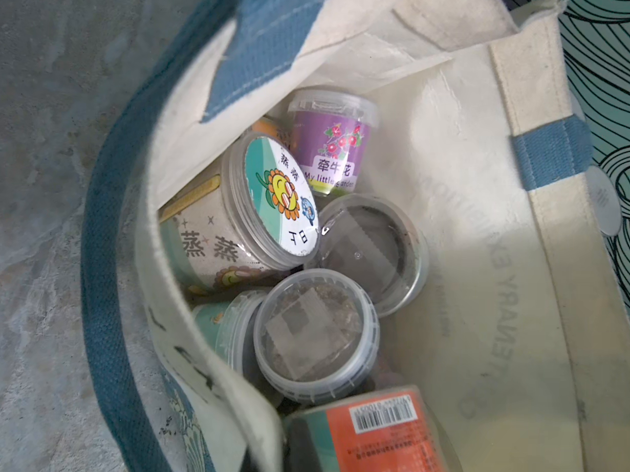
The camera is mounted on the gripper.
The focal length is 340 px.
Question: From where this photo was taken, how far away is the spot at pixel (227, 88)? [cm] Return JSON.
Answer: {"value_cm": 9.8}

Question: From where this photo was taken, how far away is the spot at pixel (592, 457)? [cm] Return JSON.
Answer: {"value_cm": 20.9}

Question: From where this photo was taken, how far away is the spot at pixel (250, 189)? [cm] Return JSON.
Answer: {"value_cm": 20.1}

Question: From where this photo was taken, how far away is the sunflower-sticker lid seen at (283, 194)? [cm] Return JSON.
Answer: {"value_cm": 21.9}

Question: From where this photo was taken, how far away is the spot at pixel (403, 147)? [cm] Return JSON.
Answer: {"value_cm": 27.5}

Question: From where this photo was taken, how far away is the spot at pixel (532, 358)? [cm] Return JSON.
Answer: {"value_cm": 25.1}

